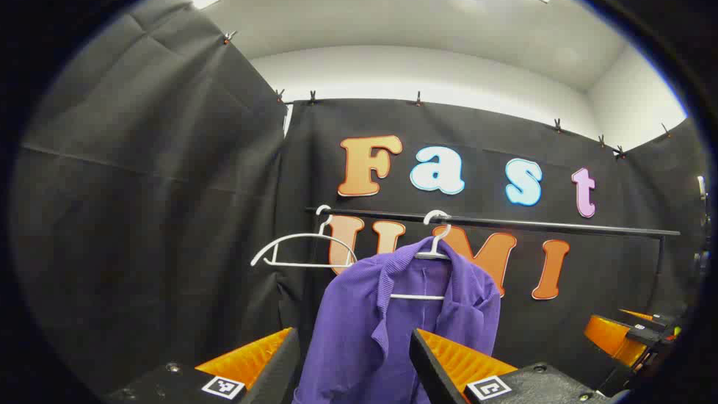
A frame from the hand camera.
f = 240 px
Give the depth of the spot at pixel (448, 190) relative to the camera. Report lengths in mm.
900 mm
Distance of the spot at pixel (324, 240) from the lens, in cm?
102 cm
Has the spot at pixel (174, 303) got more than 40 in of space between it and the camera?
no
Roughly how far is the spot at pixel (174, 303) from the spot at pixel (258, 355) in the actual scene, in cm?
67 cm
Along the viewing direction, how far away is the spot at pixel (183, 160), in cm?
56 cm
